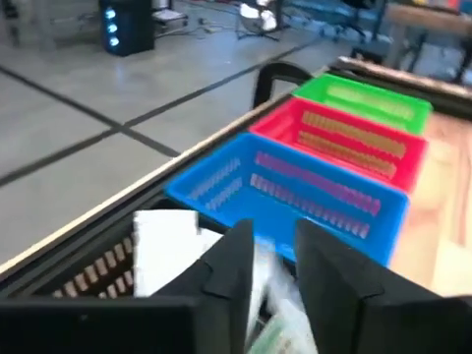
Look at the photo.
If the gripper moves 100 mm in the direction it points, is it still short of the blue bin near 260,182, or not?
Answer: yep
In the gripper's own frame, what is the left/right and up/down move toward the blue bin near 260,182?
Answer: 3 mm to the right, 54 mm down
